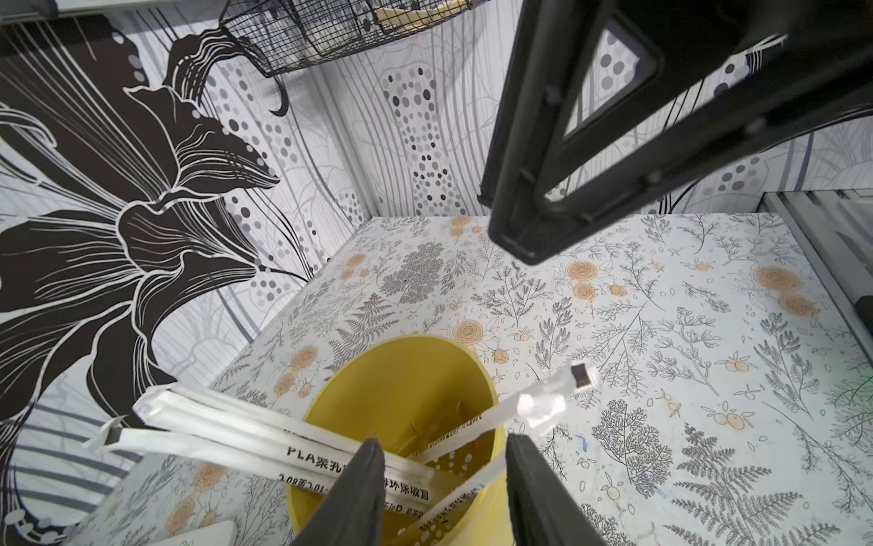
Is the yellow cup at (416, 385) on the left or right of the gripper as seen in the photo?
My answer: left.
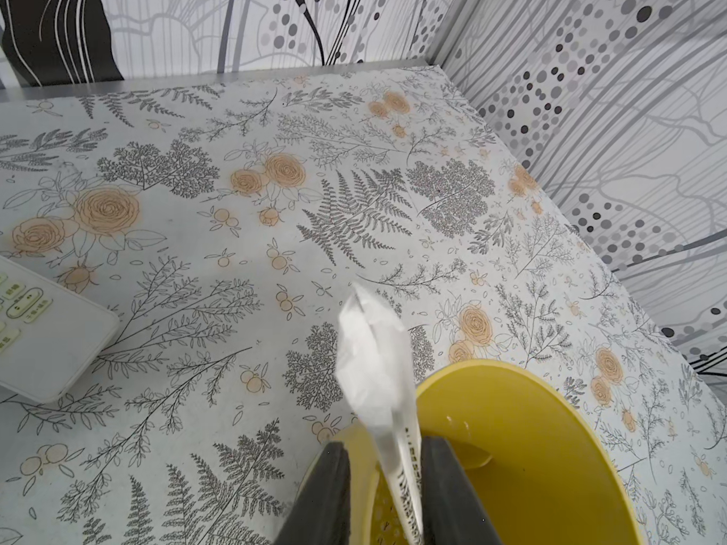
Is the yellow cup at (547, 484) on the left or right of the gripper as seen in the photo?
My answer: right.
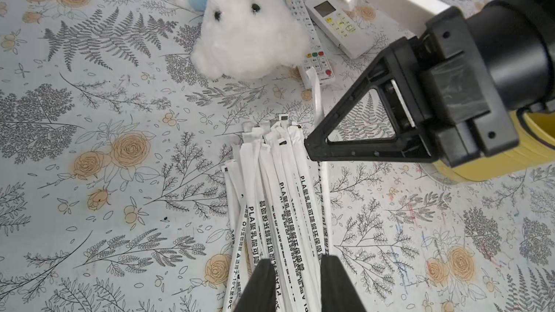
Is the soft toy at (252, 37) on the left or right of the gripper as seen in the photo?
My answer: left.
